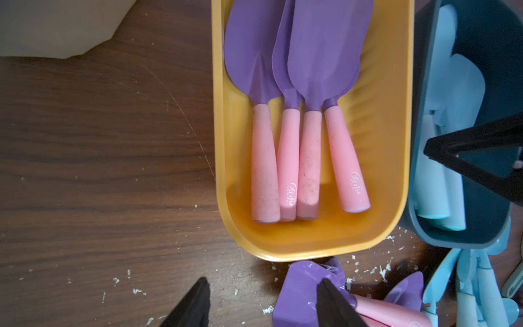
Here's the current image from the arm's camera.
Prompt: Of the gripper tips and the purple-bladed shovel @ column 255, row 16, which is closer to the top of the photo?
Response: The purple-bladed shovel @ column 255, row 16.

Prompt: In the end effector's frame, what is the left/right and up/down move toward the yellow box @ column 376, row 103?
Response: Right 11.6 cm, up 6.1 cm.

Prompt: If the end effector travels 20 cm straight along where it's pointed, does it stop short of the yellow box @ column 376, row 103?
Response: No.

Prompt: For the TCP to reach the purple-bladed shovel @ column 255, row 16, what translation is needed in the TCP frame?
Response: Left 0.5 cm, up 13.1 cm, forward 14.8 cm.

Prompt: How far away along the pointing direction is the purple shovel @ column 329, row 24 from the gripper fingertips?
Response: ~15.0 cm.

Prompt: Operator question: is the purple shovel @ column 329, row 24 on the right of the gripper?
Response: Yes.

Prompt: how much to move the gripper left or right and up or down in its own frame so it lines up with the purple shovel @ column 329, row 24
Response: Right 6.5 cm, up 12.6 cm.

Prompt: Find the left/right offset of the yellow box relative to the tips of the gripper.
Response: Right 11.6 cm.

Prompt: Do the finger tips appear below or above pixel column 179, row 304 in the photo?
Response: Above.

